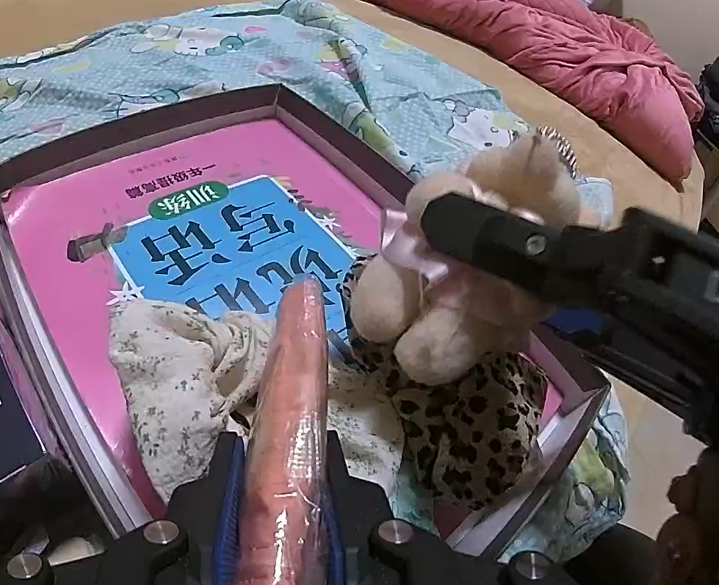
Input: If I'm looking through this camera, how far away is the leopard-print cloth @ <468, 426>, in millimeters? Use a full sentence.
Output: From where the picture was taken, the leopard-print cloth @ <468, 426> is about 143 millimeters away.
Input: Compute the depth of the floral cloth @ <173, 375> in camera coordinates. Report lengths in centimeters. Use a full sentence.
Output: In this image, the depth of the floral cloth @ <173, 375> is roughly 11.8 centimeters.
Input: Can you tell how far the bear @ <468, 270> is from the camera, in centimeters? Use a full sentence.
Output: From where the picture was taken, the bear @ <468, 270> is about 13.2 centimeters away.
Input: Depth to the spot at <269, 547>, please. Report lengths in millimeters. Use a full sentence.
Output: The spot at <269, 547> is at a depth of 76 millimeters.
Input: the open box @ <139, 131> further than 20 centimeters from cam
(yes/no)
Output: Yes.
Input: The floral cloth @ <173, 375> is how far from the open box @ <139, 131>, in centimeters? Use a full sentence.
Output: A string stretched from the open box @ <139, 131> to the floral cloth @ <173, 375> would measure 20.6 centimeters.
